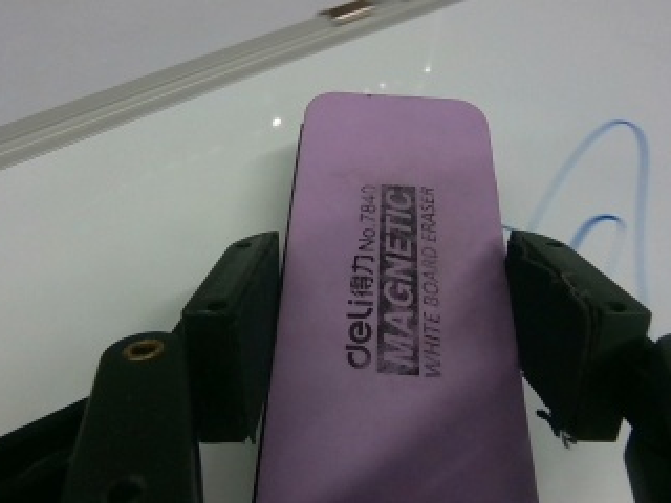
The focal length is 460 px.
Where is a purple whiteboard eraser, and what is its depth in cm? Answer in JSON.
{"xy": [395, 426], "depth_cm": 7.8}
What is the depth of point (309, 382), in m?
0.080
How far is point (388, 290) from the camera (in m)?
0.089
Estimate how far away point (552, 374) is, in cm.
7.6
